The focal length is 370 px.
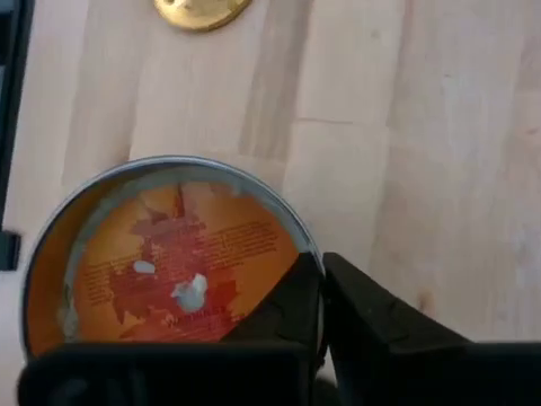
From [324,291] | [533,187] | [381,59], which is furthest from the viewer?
[381,59]

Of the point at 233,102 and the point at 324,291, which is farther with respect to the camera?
the point at 233,102

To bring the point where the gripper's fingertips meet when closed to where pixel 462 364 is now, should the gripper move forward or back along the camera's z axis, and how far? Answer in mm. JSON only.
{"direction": "back", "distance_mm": 73}

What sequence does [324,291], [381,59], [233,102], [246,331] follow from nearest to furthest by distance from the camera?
1. [246,331]
2. [324,291]
3. [381,59]
4. [233,102]

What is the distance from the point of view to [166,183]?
3.99 inches

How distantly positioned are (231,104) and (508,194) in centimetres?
13.6

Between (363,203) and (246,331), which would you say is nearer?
(246,331)

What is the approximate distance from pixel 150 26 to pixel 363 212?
0.517 ft

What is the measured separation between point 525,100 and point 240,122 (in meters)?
0.13

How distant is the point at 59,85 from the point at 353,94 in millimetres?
180

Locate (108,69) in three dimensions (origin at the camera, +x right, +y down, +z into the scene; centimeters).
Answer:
(-9.5, -7.8, 21.6)

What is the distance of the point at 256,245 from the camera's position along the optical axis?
101mm

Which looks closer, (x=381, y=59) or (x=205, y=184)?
(x=205, y=184)

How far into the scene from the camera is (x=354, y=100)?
17.0cm

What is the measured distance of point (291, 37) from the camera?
181mm

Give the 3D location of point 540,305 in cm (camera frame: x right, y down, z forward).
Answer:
(11.0, 4.2, 14.4)

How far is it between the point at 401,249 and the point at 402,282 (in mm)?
15

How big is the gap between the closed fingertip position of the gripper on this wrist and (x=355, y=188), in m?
0.07

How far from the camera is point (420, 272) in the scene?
158mm

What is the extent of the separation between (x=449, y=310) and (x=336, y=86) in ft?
0.37

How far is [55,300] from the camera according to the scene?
0.314ft

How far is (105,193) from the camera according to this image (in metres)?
0.10

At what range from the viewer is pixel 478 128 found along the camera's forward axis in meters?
0.15

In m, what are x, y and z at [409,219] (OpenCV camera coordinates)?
(0.062, 0.007, 0.161)

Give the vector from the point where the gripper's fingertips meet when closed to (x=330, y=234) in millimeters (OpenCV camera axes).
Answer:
(15, -4, 63)

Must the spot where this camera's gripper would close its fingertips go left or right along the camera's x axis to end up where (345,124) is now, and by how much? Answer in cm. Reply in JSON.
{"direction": "right", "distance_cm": 2.2}

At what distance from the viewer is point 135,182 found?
0.10m
